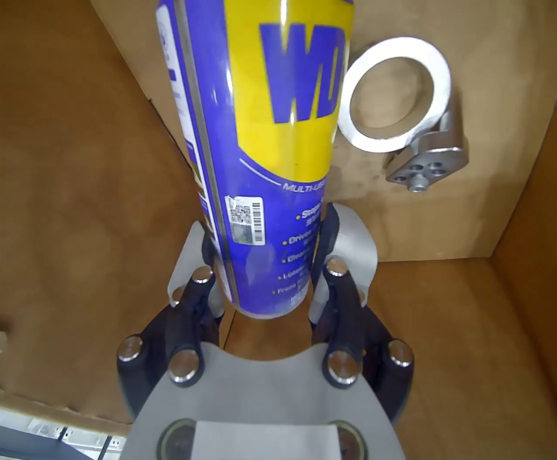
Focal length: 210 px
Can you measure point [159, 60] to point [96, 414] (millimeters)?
Approx. 181 mm.

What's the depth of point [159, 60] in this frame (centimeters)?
Approx. 10.4 cm.

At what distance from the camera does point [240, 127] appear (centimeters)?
Approx. 6.0 cm.

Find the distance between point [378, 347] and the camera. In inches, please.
Approx. 2.8 in.

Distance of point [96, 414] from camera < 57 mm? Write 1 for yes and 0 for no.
0

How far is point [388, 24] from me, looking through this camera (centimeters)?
Approx. 8.0 cm.

